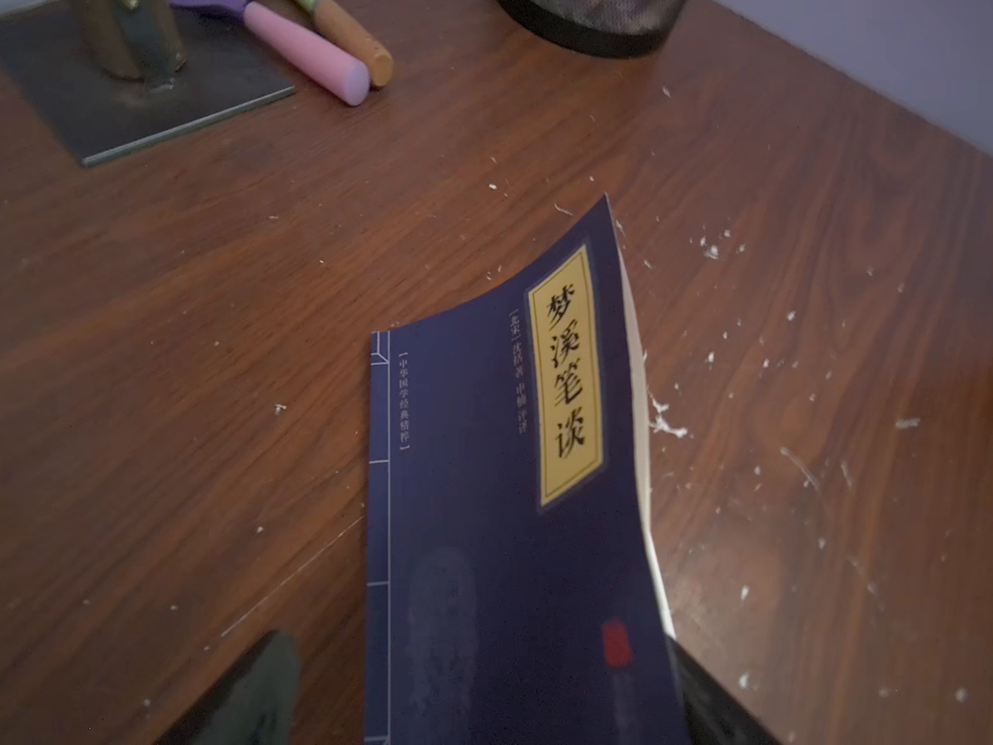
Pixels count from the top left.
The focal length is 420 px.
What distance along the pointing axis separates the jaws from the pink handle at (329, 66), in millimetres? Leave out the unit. 288
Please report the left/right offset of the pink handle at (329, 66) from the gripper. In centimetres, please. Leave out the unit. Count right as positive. -9.5
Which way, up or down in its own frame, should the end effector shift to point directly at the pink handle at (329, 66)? up
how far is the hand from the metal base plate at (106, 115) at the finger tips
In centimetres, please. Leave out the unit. 34.5
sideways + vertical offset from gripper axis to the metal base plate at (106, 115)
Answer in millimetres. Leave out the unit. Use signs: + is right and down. [-222, -115]
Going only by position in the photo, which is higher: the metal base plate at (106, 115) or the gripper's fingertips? the metal base plate at (106, 115)
